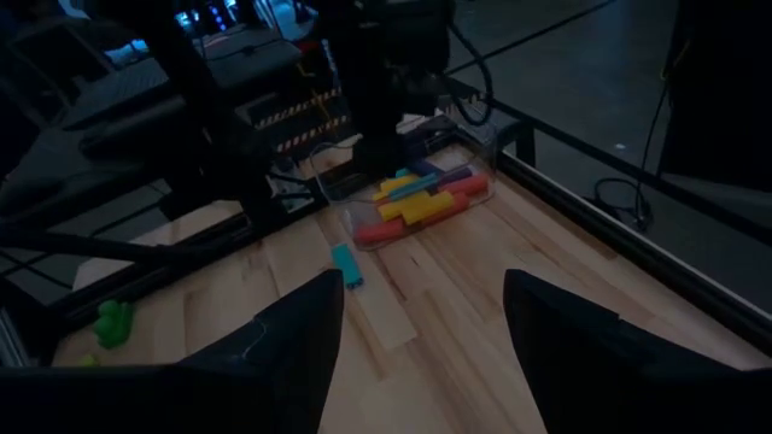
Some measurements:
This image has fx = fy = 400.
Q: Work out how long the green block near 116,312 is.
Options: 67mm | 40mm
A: 67mm
